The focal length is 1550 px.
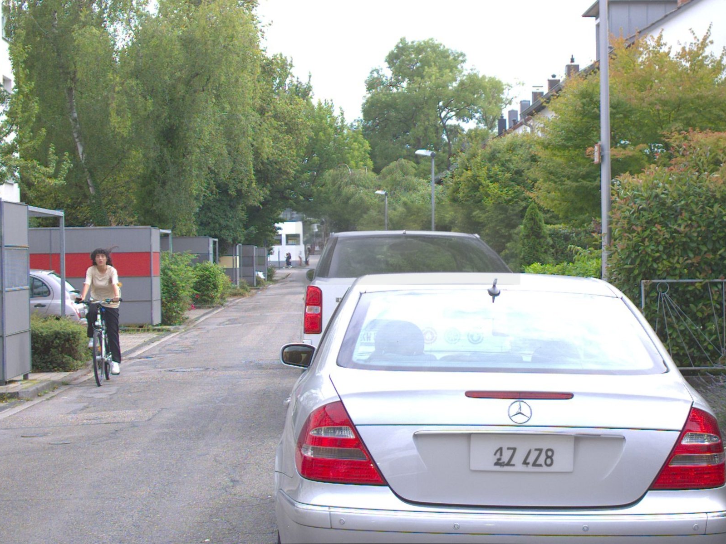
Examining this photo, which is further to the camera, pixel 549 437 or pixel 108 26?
pixel 108 26

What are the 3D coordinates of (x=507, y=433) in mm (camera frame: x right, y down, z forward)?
(508, 562, 5437)

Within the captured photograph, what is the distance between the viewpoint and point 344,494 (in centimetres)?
545

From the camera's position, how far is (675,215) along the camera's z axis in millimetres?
15058

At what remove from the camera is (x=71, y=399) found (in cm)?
1816

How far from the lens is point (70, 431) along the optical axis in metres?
14.4

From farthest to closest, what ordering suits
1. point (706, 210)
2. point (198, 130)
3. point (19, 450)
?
1. point (198, 130)
2. point (706, 210)
3. point (19, 450)

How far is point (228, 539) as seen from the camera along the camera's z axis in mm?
8500

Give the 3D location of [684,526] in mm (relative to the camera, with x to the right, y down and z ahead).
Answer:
(1126, 887, 5434)

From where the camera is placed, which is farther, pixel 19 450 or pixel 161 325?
pixel 161 325

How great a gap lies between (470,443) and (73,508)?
475 centimetres

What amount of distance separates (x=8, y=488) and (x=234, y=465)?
1628mm

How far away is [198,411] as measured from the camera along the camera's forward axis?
15.7m

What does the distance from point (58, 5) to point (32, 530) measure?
4332 centimetres

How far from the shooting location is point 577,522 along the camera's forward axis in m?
5.47

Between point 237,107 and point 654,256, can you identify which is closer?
point 654,256

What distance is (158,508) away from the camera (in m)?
9.52

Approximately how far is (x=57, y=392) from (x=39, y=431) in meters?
4.38

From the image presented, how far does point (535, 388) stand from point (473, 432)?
13.3 inches

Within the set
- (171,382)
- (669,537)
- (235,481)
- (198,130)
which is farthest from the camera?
(198,130)

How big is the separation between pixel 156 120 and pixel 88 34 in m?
3.54

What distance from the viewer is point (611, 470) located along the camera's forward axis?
17.9 feet

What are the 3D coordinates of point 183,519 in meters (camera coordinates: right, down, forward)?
(-1.05, 1.45, 9.17)
